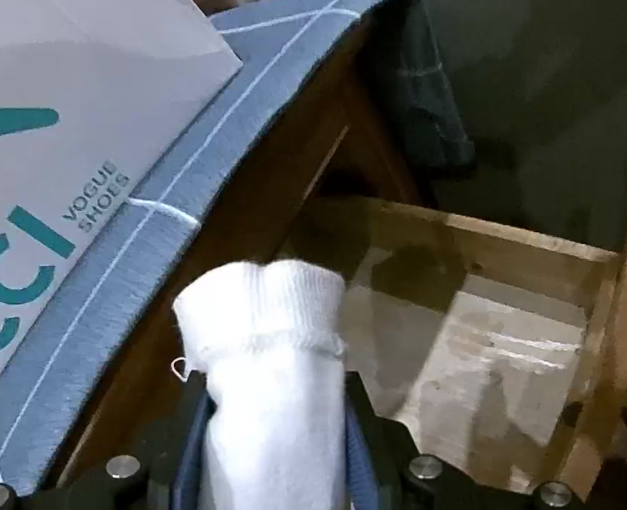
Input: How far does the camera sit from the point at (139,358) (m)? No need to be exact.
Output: 0.15 m
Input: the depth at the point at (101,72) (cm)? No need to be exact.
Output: 16 cm
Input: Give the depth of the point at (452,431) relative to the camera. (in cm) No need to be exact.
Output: 28 cm
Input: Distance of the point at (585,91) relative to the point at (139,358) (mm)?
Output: 323 mm
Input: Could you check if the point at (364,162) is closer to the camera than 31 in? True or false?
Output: true
